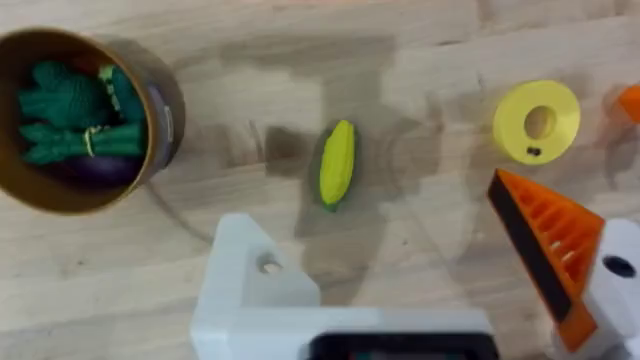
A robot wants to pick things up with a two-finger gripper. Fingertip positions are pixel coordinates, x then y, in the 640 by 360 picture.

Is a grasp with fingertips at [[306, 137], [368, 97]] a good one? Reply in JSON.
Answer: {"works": false, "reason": "slips"}

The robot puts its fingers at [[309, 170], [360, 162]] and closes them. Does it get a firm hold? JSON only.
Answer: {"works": true}

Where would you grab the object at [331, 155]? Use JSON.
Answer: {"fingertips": [[312, 157], [360, 164]]}

